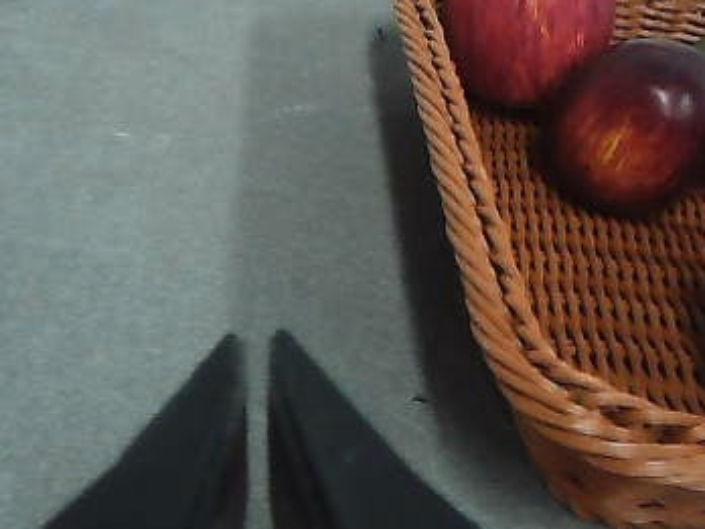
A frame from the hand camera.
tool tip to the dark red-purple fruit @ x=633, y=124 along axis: 0.195 metres.
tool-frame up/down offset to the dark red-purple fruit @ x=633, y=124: 0.036 metres down.
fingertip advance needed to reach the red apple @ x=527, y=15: 0.250 metres.
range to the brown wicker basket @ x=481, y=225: 0.248 metres.
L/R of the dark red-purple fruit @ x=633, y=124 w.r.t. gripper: Right.
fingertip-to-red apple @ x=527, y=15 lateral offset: 0.105 metres to the right.
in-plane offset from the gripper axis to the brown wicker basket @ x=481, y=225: 0.059 metres to the right; 0.038 metres down.
